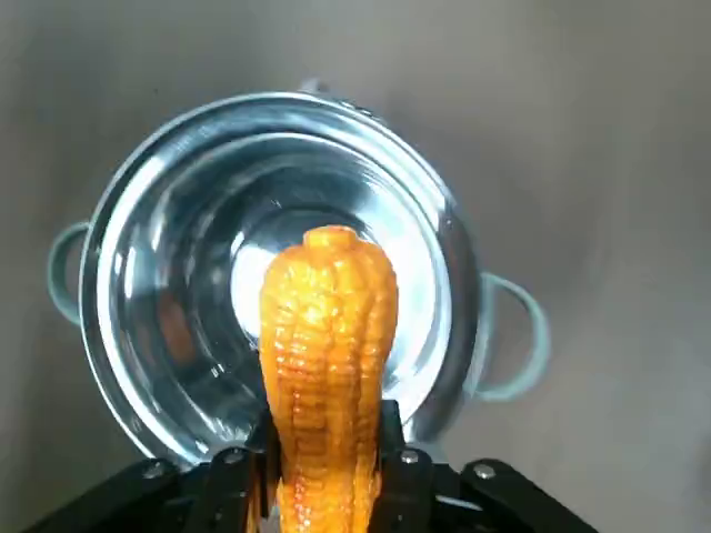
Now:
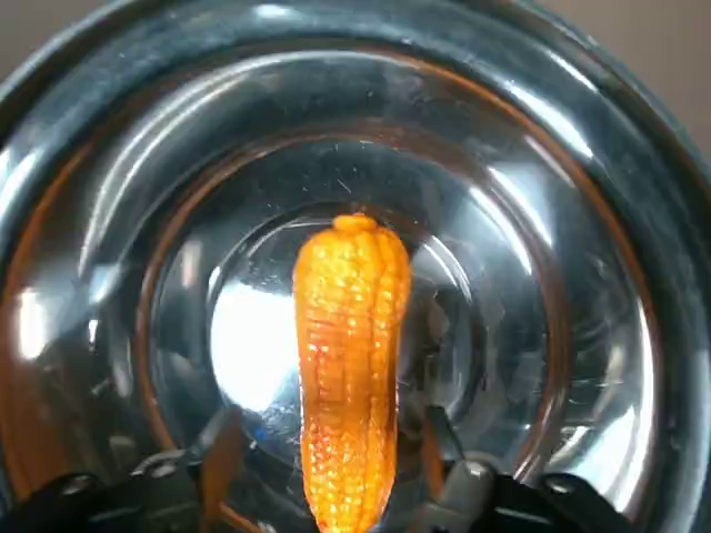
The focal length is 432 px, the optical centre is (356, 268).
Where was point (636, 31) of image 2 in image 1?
[536, 102]
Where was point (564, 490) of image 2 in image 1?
on the gripper
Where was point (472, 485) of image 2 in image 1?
on the gripper
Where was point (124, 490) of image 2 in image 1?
on the gripper
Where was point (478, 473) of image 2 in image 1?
on the gripper
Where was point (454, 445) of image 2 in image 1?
on the gripper
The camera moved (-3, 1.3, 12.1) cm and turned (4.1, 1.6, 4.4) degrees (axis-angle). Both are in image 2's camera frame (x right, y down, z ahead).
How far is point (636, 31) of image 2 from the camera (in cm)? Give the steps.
In image 1: (536, 102)
Lens distortion: small
Corrected for the turn = (536, 102) rotated by (-4.1, -1.6, -4.4) degrees = (506, 126)
Parallax in x = 506 - 636 = -130 px
Pixels from centre = 506 - 356 = 150 px
Depth = (focal length × move right - pixels from centre × move ahead) / parallax = (432 × (-3) - 150 × 12.1) / (-130) = (-1296 - 1815) / (-130) = -3111 / (-130) = 23.9 cm
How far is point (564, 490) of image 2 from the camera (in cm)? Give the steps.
In image 1: it moves with the camera, so can't triangulate
Depth by eye ≈ 9.4 cm
